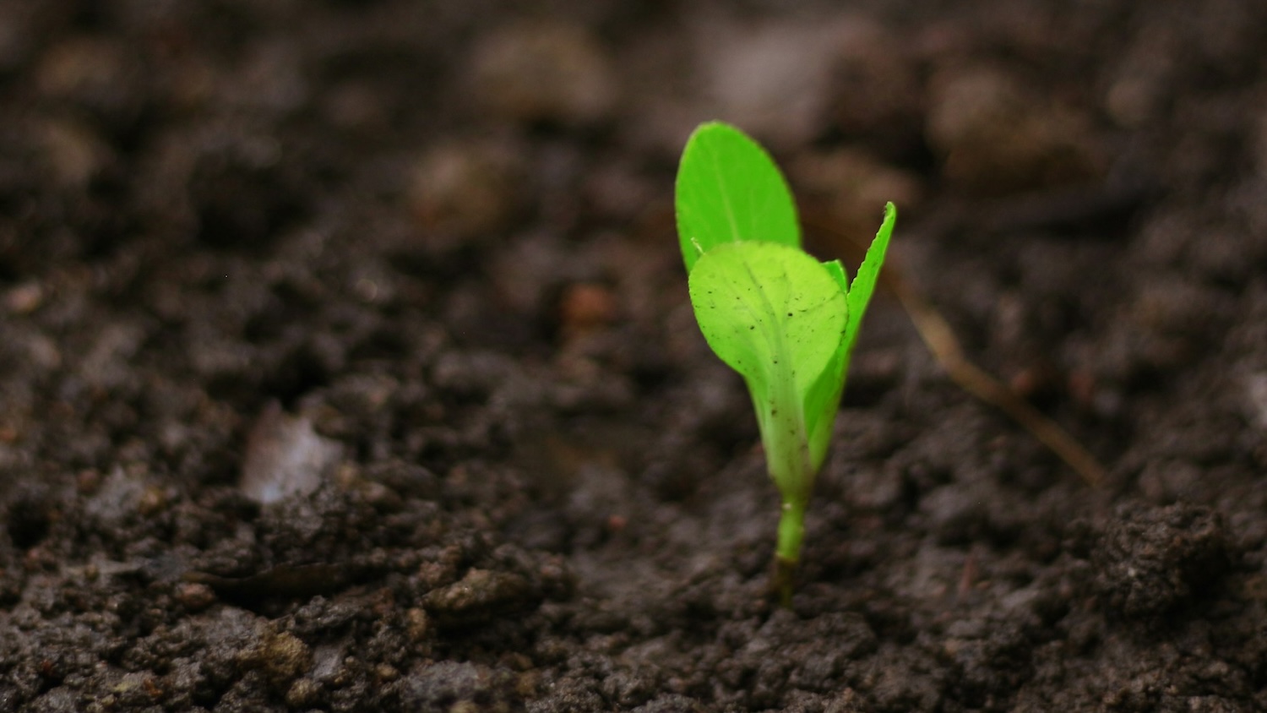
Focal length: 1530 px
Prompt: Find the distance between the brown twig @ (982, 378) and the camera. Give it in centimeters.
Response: 15.4 cm

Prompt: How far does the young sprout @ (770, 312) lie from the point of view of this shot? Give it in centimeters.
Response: 11.7 cm

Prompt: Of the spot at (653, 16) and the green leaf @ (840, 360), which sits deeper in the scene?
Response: The spot at (653, 16)

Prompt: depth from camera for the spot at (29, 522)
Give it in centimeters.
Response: 13.2 cm

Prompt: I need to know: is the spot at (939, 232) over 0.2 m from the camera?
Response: No

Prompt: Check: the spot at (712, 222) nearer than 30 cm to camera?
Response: Yes

